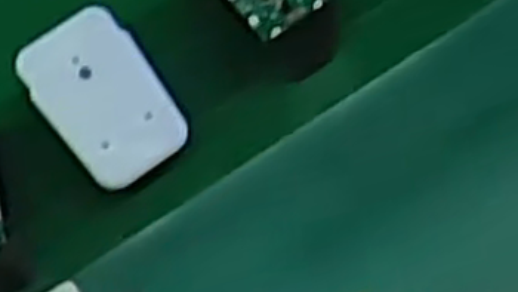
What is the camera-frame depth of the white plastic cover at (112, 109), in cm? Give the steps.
Opposite edges: (56, 25), (152, 171)
Actual size parallel to the image plane ≈ 7.2 cm
Size in the image = √((152 - 56)² + (171 - 25)²) = 175 px
Focal length ≈ 1080 px
Distance from the camera = focal length × actual size / size in the image = 1080 × 7.2 / 175 = 44.4 cm
